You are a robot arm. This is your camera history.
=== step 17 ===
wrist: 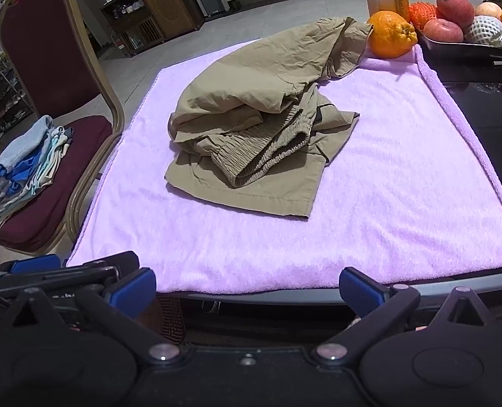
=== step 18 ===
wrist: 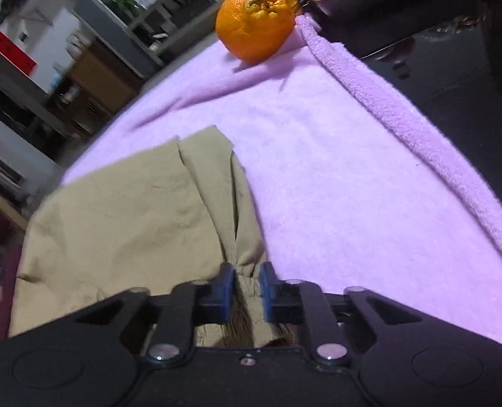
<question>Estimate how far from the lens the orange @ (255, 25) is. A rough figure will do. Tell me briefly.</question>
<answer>Around 245mm.</answer>
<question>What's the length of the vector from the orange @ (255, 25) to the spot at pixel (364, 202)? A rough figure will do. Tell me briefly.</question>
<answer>~207mm</answer>
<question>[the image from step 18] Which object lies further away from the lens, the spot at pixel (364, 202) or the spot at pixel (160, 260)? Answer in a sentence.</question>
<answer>The spot at pixel (160, 260) lies farther out.</answer>
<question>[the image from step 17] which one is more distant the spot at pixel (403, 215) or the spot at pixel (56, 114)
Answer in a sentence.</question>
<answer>The spot at pixel (56, 114) lies farther out.</answer>
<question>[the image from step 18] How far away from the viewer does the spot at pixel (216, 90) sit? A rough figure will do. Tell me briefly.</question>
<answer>Roughly 326mm.</answer>
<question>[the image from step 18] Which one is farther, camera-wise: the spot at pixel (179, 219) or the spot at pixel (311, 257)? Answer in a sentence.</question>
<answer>That would be the spot at pixel (179, 219).</answer>
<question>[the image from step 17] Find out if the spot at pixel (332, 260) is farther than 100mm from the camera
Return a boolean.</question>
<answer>True</answer>
